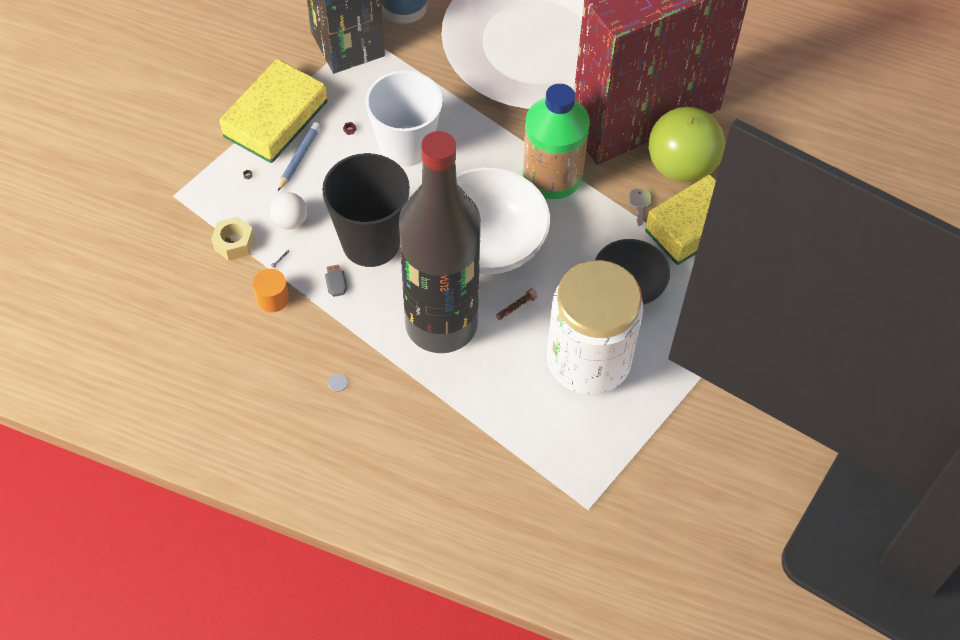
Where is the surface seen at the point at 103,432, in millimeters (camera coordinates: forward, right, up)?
(1420, -373, -112)

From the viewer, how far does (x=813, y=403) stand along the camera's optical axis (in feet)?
4.104

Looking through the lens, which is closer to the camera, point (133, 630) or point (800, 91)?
point (800, 91)

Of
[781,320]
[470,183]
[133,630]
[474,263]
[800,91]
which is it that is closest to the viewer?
[781,320]

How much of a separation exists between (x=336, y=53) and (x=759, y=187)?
699mm

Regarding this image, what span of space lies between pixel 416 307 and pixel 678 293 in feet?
0.957

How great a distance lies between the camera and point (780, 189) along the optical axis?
1.056 metres

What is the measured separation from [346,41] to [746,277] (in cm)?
64.5

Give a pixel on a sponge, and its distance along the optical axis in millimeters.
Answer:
[273,110], 1585 millimeters

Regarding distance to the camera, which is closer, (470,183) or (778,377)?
(778,377)

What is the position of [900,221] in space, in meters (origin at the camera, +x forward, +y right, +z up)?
(1.007, 0.296, 0.069)

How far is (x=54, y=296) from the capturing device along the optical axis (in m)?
1.498

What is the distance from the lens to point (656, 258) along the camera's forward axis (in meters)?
1.512

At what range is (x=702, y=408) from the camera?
1.444 meters

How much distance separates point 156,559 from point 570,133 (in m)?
0.943

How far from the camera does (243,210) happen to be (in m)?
1.554

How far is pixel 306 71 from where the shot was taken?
1.656 m

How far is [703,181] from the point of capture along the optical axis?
5.045 feet
